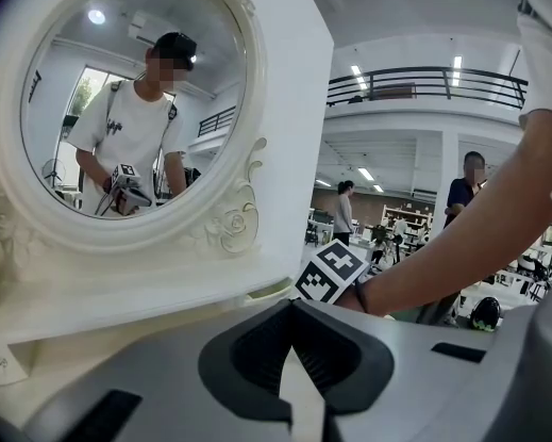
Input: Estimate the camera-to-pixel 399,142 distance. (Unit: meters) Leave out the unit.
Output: 2.30
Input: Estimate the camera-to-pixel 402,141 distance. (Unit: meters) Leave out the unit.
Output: 2.22
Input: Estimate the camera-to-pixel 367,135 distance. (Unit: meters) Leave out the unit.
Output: 2.22
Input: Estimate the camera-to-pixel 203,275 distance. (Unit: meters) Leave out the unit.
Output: 0.31
